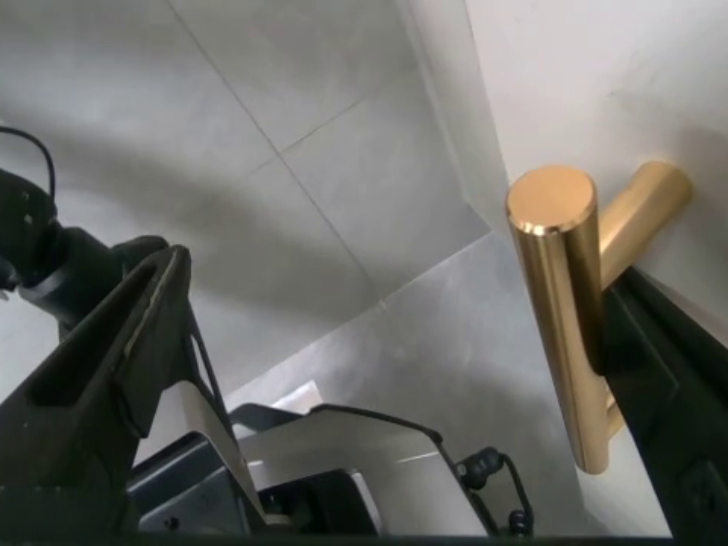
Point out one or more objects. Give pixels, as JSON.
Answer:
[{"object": "handle", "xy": [563, 305]}]

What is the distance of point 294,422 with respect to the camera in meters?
0.675

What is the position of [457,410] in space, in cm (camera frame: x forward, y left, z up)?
(82.0, -15.2, -22.6)

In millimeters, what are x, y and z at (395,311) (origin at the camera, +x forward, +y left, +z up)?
(965, -58, -75)

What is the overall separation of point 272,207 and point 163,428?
16.10 inches

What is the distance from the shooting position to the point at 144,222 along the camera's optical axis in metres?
0.689

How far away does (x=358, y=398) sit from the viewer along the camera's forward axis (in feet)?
3.026

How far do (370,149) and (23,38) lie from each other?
44.7 cm

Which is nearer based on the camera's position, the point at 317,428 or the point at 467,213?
the point at 317,428

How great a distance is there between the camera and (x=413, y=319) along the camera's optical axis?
3.079ft

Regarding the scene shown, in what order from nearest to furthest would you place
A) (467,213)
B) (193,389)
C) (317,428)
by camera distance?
(193,389) → (317,428) → (467,213)

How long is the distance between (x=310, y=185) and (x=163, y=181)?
0.694 ft

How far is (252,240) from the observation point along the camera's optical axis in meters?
0.776

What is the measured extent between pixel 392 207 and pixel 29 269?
547mm

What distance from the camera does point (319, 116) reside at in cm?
68.2

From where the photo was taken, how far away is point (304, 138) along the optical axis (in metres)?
0.695

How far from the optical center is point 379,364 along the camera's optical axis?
92.9cm

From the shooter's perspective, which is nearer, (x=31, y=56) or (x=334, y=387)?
(x=31, y=56)
